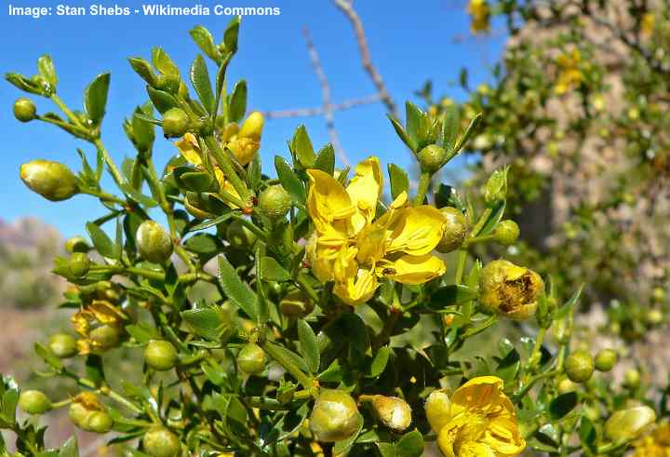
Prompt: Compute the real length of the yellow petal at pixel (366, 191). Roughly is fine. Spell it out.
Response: one centimetre

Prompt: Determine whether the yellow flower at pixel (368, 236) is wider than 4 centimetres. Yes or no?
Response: no

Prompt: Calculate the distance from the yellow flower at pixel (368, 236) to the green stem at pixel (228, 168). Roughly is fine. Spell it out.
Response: two centimetres

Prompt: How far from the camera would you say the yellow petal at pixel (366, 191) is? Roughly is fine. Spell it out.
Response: twelve centimetres

